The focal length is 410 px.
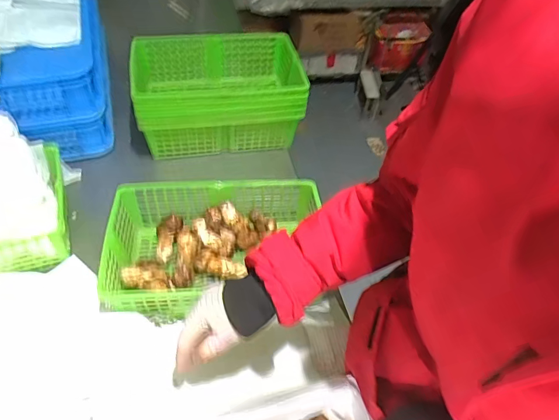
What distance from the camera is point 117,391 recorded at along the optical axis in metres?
0.565

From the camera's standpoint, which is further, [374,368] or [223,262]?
[223,262]

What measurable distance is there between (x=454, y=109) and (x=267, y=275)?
0.260 m

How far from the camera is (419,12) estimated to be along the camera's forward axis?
2.285 metres

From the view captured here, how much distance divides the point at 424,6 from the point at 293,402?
2.442 m

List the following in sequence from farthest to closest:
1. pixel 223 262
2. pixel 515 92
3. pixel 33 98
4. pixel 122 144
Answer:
pixel 122 144, pixel 33 98, pixel 223 262, pixel 515 92

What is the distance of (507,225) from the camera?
19.6 centimetres

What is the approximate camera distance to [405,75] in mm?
2251

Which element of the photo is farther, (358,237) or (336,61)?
(336,61)

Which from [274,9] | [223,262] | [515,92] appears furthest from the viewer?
[274,9]

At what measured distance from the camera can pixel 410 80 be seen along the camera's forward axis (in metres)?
2.272

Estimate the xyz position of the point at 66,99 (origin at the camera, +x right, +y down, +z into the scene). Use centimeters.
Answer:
(-41.6, -21.7, 79.5)

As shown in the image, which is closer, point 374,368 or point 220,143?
point 374,368

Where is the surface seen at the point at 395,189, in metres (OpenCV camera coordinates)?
(0.121, -0.021, 0.423)

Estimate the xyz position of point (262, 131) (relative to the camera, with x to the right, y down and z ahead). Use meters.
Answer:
(-0.035, -0.163, 0.844)

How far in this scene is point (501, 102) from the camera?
0.703ft

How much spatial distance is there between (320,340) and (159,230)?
342 mm

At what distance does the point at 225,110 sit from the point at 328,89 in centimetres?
143.6

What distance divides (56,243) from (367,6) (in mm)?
2056

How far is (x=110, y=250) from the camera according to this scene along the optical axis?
605 mm

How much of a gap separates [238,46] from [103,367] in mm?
682

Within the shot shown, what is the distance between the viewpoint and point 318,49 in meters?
1.978

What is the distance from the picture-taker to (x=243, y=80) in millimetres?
954
